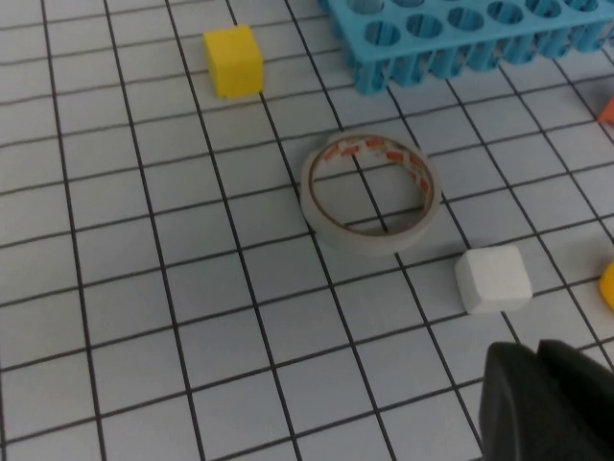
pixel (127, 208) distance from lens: 15.5 inches
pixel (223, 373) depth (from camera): 13.4 inches
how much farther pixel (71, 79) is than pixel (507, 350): 13.6 inches
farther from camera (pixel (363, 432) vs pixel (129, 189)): pixel (129, 189)
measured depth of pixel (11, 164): 16.0 inches
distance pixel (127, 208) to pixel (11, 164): 3.5 inches
